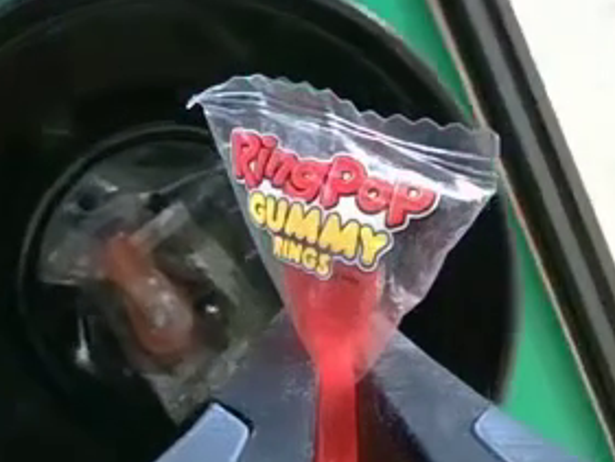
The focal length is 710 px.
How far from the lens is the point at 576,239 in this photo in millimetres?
292

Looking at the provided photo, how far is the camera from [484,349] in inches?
6.81

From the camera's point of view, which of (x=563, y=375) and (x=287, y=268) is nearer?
(x=287, y=268)

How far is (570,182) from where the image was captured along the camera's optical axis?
0.948 feet

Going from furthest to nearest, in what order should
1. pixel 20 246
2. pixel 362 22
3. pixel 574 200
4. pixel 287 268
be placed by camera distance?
1. pixel 574 200
2. pixel 20 246
3. pixel 362 22
4. pixel 287 268

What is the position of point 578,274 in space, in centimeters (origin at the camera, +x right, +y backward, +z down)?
(10.8, -29.1, 1.7)

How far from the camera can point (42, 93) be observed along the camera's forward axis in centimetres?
18.3

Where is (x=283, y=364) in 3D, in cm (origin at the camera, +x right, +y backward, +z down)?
(-0.3, -8.5, 1.6)

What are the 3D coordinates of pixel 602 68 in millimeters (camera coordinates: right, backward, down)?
(507, -1246, -279)

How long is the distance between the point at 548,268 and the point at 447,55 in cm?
9.6

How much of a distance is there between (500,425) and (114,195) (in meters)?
0.19

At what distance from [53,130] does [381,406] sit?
15.9cm

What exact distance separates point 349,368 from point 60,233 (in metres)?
0.17

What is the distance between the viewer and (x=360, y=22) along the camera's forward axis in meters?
0.16

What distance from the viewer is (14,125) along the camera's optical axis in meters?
0.19

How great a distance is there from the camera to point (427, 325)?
0.633 ft

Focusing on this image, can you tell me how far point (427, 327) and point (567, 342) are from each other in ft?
0.43

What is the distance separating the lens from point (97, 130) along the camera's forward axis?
0.22 meters

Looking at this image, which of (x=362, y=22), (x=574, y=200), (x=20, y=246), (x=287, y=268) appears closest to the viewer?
(x=287, y=268)

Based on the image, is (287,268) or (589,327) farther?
(589,327)

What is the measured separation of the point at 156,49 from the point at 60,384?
11.3 centimetres

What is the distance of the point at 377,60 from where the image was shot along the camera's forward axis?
0.17m

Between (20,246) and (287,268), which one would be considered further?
(20,246)
